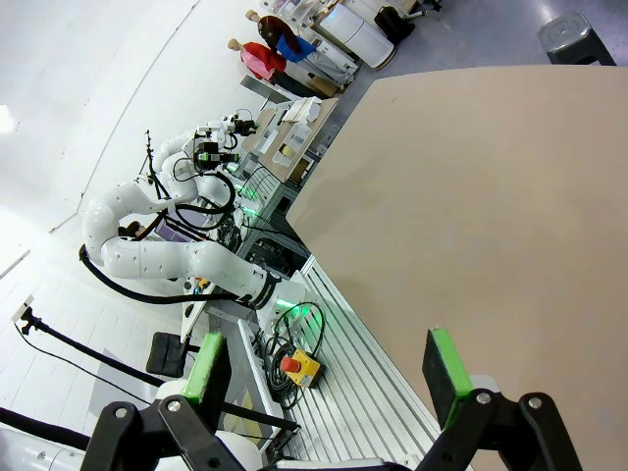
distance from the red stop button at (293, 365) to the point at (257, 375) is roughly 235 mm
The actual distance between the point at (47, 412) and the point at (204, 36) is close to 4892 mm.
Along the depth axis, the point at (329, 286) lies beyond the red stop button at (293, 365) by 192 mm.
